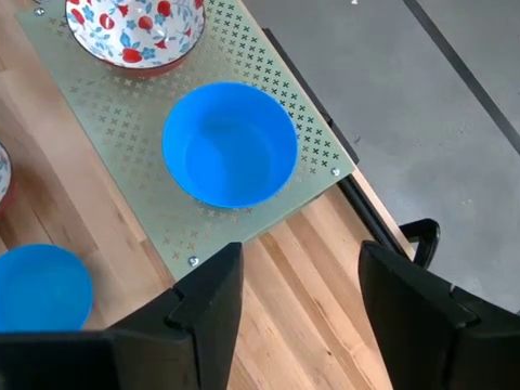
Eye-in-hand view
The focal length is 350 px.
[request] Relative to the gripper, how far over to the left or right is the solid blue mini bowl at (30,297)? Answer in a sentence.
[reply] The lateral offset of the solid blue mini bowl at (30,297) from the gripper fingertips is 29.1 centimetres left.
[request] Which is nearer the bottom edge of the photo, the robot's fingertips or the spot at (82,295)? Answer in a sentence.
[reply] The spot at (82,295) is closer to the bottom edge than the robot's fingertips.
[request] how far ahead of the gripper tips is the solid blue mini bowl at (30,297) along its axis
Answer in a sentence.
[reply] Ignoring sideways offset, the solid blue mini bowl at (30,297) is ahead of the fingertips along the approach axis by 24.0 centimetres.
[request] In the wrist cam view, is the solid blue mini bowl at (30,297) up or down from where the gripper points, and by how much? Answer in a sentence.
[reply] Seen from the wrist camera, the solid blue mini bowl at (30,297) sits off the gripper axis vertically, at 19.8 centimetres down.
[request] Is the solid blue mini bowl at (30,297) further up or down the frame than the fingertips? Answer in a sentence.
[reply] In the frame, the solid blue mini bowl at (30,297) appears further down.
